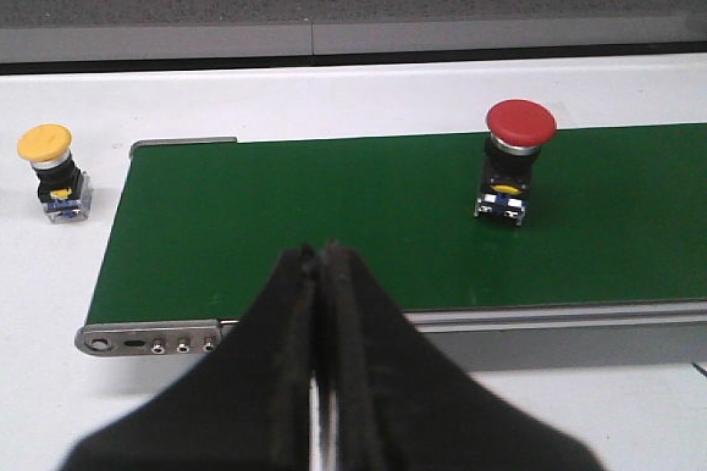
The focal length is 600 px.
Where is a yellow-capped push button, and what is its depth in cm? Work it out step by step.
Position in the image: (45, 142)
Edge pixels: (18, 143), (70, 143)
Size in pixels = 70 - 18 = 52 px
Physical size ≈ 3.6 cm
Depth = focal length × physical size / size in pixels = 600 × 3.6 / 52 = 41.5 cm
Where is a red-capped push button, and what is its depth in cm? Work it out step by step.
Position in the image: (518, 122)
Edge pixels: (487, 123), (554, 123)
Size in pixels = 554 - 487 = 67 px
Physical size ≈ 3.9 cm
Depth = focal length × physical size / size in pixels = 600 × 3.9 / 67 = 34.9 cm
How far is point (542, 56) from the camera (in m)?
0.637
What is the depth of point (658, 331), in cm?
40.2
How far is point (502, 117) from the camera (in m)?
0.365
